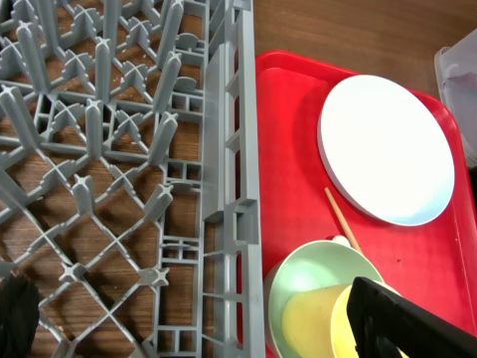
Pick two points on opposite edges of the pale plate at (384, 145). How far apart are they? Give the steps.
True size ≈ 18.1 cm
Edges: (329, 95), (443, 210)
Apparent size = √((443 − 329)² + (210 − 95)²) = 162 px
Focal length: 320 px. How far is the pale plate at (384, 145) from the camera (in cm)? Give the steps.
Distance from the camera = focal length × true size ÷ apparent size = 320 × 18.1 ÷ 162 = 35.8 cm
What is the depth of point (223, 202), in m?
0.251
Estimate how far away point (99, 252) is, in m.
0.269
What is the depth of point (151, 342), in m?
0.255
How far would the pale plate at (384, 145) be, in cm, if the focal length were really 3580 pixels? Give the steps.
Distance from the camera = focal length × true size ÷ apparent size = 3580 × 18.1 ÷ 162 = 400.0 cm
